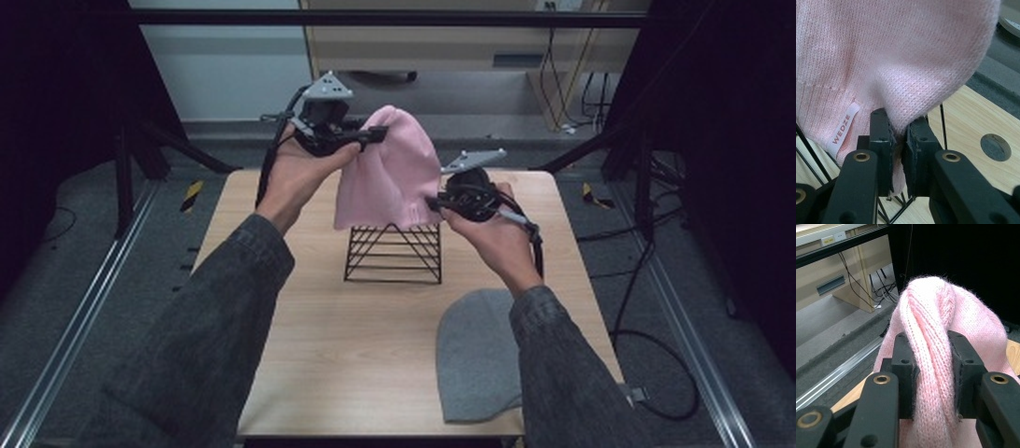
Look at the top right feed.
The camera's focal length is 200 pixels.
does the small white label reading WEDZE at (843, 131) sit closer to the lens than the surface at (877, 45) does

no

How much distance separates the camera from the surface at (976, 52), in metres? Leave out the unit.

0.084

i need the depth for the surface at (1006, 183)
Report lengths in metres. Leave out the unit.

0.321

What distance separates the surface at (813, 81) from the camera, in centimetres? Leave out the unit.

13.2

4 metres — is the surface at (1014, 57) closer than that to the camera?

yes

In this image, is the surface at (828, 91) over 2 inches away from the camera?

yes

